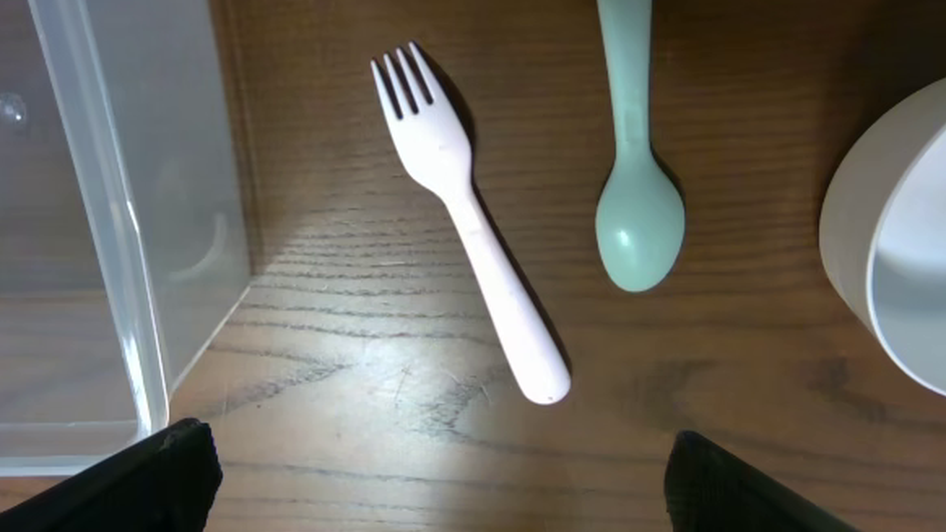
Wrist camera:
Which side border of the image, right or left, has more space between it and the container near [18, 74]?
right
Would the container near [18, 74] sit on the right once the photo is rotated through 180 degrees?
yes
